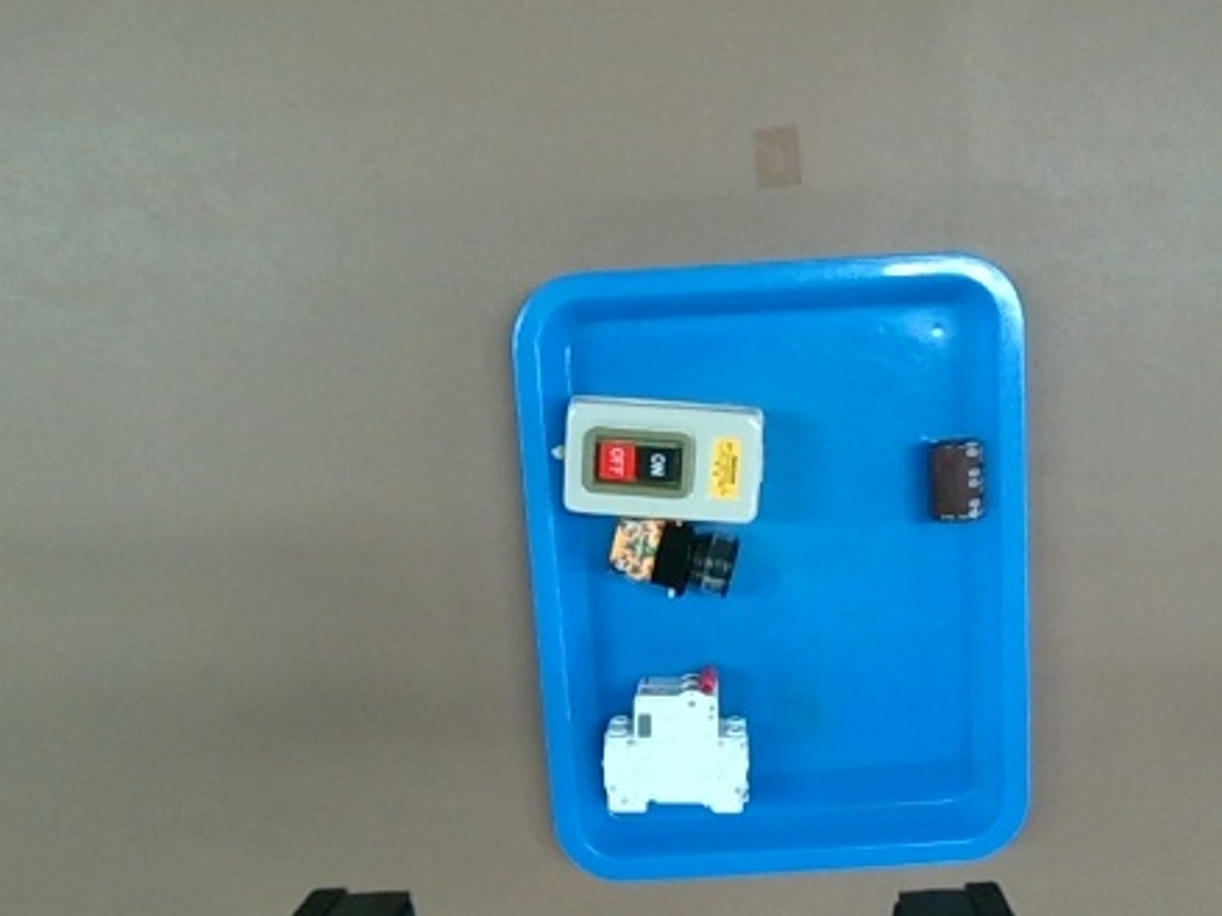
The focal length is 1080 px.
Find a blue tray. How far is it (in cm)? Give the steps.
Pixel: (867, 638)
Edges: (763, 266), (797, 869)
Size in the image = √((797 - 763)² + (869 - 266)²) = 604 px
Real size ≈ 33.1 cm
Distance = focal length · real size / size in the image = 1080 · 33.1 / 604 = 59.2 cm
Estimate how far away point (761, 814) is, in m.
0.618
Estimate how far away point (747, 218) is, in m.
0.572
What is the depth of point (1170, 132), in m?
0.565
